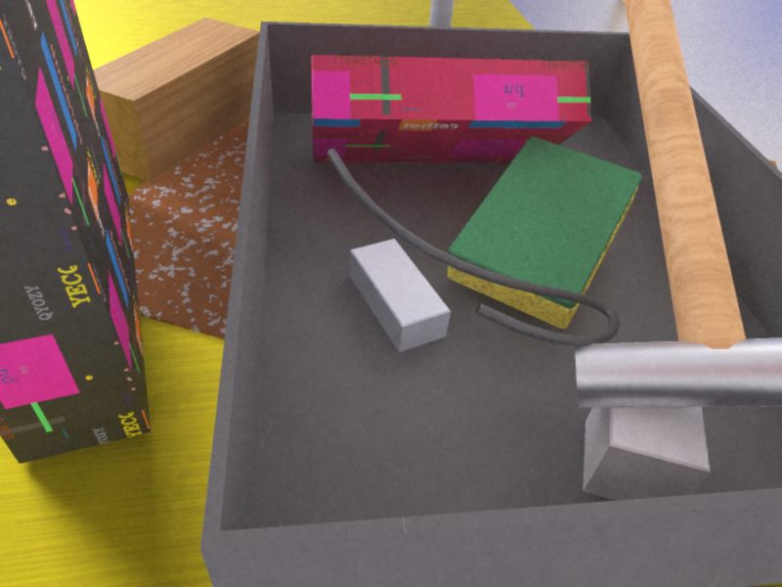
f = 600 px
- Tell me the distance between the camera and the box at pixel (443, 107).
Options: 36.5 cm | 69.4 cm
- 36.5 cm
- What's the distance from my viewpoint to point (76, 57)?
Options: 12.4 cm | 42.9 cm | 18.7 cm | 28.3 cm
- 28.3 cm
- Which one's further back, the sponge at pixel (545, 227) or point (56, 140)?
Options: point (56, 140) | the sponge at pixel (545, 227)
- the sponge at pixel (545, 227)
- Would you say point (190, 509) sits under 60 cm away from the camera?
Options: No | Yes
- Yes
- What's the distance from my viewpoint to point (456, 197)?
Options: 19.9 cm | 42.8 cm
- 42.8 cm
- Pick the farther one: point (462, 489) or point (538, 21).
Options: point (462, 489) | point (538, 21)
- point (538, 21)
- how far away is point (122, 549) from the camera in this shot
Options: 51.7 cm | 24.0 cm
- 24.0 cm
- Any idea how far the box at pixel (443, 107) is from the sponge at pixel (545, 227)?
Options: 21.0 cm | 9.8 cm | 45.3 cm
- 9.8 cm
